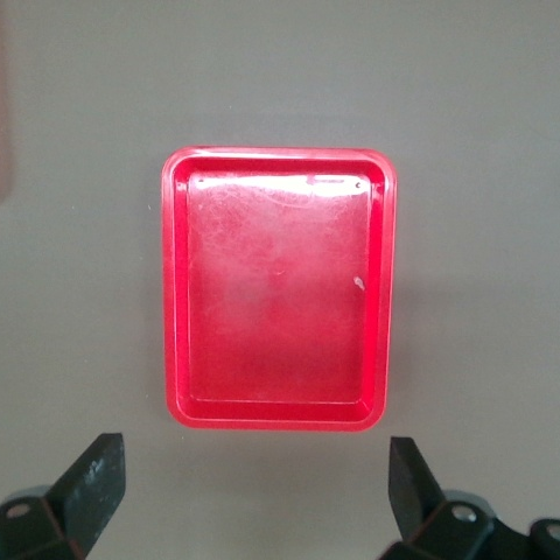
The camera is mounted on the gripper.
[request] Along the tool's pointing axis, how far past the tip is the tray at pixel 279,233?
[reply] Roughly 38.8 centimetres.
